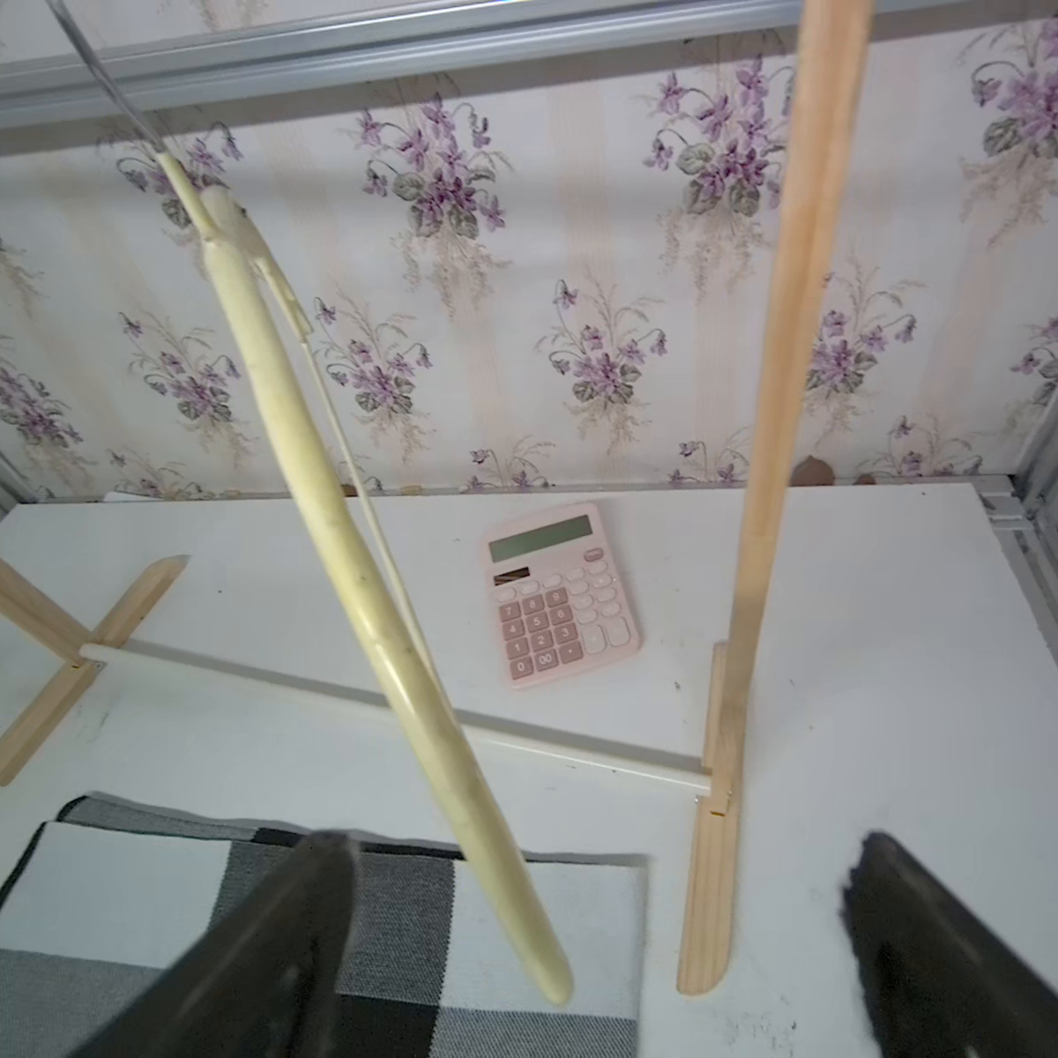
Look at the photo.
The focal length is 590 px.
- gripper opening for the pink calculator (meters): 0.114
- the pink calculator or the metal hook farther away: pink calculator
